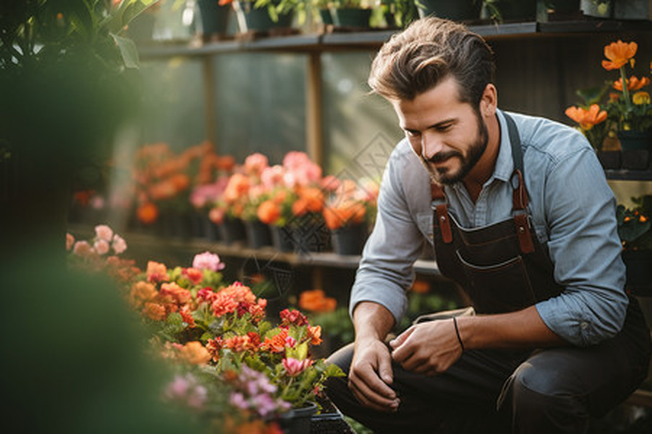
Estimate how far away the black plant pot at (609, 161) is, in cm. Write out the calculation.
Edges: (597, 156), (621, 156)
Actual size: about 7.2 cm
Size in the image = 621 - 597 = 24 px
Focal length: about 760 px
Distance from the camera = focal length * actual size / size in the image = 760 * 7.2 / 24 = 228.0 cm
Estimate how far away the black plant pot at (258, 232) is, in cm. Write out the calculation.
Edges: (258, 220), (258, 248)
Actual size: about 13.4 cm
Size in the image = 248 - 220 = 28 px
Distance from the camera = focal length * actual size / size in the image = 760 * 13.4 / 28 = 363.7 cm
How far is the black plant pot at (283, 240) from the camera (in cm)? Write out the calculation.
Edges: (282, 227), (282, 251)
Actual size: about 11.3 cm
Size in the image = 251 - 227 = 24 px
Distance from the camera = focal length * actual size / size in the image = 760 * 11.3 / 24 = 357.8 cm
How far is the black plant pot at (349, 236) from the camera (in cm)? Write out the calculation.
Edges: (331, 237), (367, 237)
Actual size: about 15.3 cm
Size in the image = 367 - 331 = 36 px
Distance from the camera = focal length * actual size / size in the image = 760 * 15.3 / 36 = 323.0 cm
